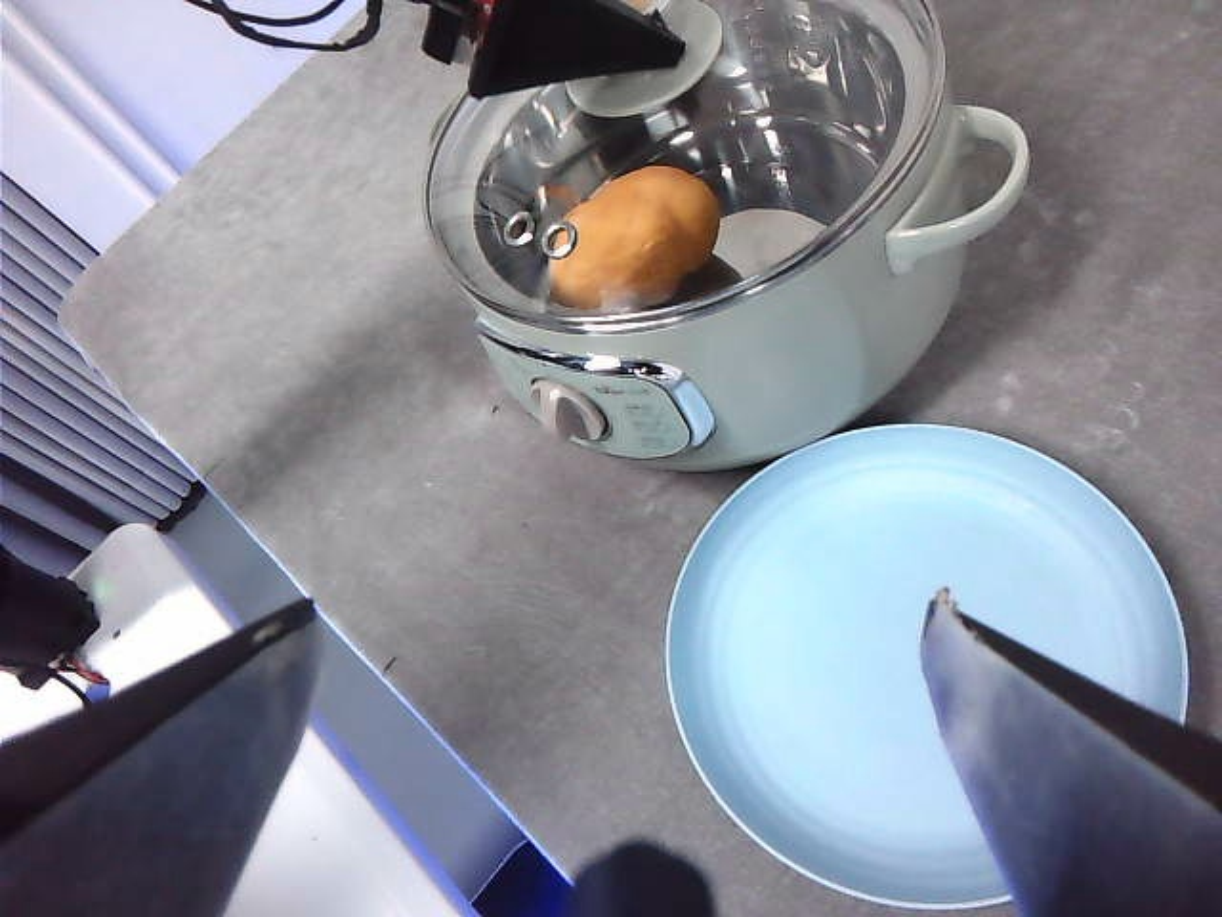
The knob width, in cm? 4.0
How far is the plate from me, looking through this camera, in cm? 40.0
